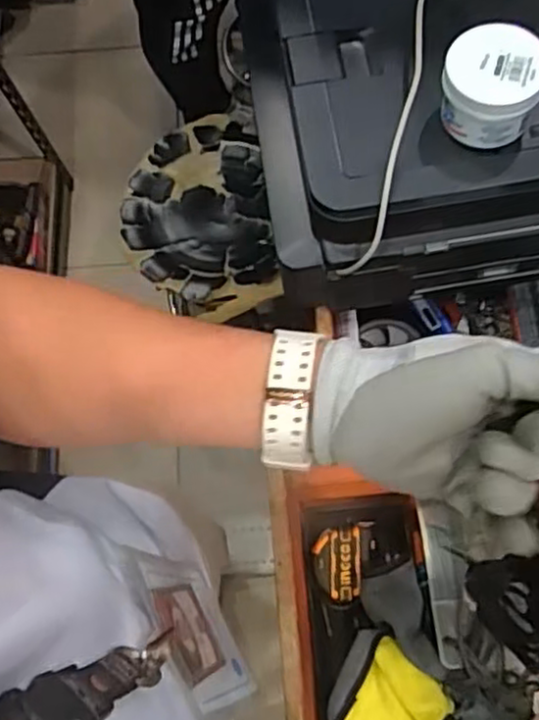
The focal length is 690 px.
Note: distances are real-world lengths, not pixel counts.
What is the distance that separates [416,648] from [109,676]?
0.504 metres

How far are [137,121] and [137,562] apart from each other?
1.544 meters

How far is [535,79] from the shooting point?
52.0cm

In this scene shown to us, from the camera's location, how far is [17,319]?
14.34 inches

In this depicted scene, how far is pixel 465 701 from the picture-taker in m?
0.685

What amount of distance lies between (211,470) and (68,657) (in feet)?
3.944

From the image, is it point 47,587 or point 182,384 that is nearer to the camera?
point 47,587

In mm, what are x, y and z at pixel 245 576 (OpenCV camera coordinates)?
(-46, 421, 1375)

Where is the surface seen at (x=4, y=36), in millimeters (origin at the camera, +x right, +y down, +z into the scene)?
(-721, -881, 1883)

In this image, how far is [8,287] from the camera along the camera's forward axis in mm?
375

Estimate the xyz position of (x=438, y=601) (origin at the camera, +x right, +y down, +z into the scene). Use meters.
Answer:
(0.177, 0.252, 0.731)

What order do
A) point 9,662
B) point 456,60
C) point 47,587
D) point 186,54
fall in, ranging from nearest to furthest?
point 9,662 < point 47,587 < point 456,60 < point 186,54

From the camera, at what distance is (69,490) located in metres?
0.496

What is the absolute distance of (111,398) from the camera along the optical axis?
37.7 centimetres

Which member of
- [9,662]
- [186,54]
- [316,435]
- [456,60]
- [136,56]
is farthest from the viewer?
[136,56]

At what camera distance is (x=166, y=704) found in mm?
350

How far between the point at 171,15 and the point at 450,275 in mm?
810

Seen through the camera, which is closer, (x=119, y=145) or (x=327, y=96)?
(x=327, y=96)

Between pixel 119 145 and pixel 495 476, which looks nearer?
pixel 495 476

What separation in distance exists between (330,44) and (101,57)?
136.5 cm

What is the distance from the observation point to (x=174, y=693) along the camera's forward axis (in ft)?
1.201

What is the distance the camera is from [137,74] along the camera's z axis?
1726mm

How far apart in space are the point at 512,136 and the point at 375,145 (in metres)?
0.115
